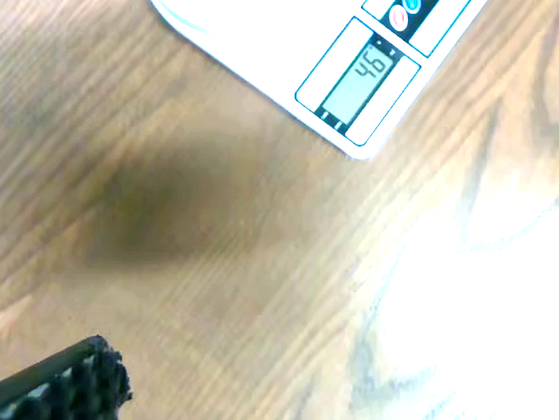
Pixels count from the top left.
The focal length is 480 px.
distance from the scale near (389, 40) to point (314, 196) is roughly four inches
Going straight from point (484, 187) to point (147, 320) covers nine inches.
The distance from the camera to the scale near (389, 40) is twelve inches.
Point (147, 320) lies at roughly thirteen inches from the camera.
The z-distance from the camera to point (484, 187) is twelve inches.
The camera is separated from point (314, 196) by twelve inches.
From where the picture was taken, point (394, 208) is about twelve inches away.
